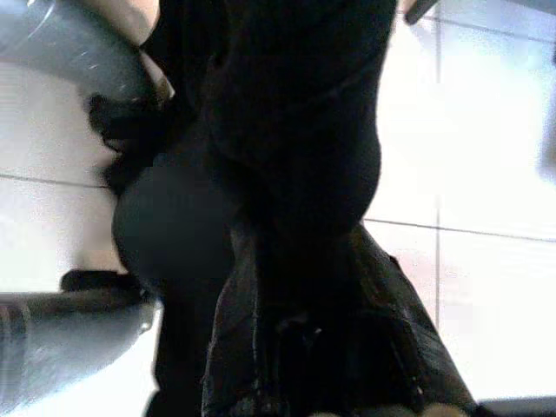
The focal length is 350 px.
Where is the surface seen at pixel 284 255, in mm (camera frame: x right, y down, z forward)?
(1, 10, 67)

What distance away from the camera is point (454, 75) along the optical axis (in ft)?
2.731

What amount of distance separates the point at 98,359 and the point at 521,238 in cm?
87.1

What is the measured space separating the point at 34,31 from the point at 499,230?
88.8cm

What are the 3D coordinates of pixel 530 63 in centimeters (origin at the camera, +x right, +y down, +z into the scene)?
(62.8, -34.8, 85.2)

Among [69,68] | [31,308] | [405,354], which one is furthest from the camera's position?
[69,68]

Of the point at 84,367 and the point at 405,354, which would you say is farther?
the point at 84,367

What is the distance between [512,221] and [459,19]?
51.6 cm

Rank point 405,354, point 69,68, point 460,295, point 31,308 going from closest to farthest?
point 405,354 → point 31,308 → point 69,68 → point 460,295

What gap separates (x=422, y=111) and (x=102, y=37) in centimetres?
71.4

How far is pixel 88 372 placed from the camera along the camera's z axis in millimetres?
256

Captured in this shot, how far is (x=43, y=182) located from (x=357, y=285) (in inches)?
32.05

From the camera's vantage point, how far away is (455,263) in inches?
30.19

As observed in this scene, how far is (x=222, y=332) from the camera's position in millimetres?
61

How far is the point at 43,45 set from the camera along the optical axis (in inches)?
10.80

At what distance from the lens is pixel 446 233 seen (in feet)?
2.543

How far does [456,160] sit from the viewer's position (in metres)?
0.801

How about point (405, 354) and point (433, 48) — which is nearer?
point (405, 354)

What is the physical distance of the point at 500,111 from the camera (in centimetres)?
82.7

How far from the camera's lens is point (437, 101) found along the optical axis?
0.819m

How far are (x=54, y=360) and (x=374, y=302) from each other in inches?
9.46

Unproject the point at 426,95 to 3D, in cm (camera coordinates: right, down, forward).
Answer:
(35.4, -26.0, 82.0)

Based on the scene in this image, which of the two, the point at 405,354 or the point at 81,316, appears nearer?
the point at 405,354
